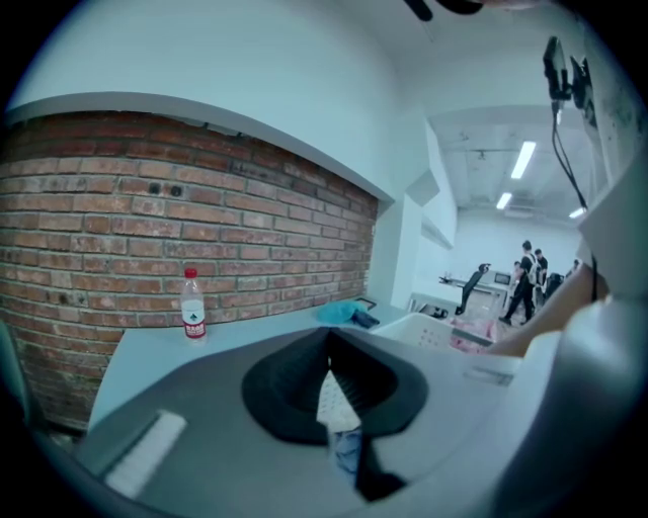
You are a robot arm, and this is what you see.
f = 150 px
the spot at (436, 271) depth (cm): 299.6
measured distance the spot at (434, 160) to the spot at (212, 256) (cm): 138.8
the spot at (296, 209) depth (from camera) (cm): 62.8
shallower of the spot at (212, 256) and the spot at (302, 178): spot at (212, 256)
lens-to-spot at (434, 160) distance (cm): 84.1
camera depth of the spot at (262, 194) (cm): 52.5
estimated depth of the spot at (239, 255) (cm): 50.0
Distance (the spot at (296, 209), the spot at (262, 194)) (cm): 15.4
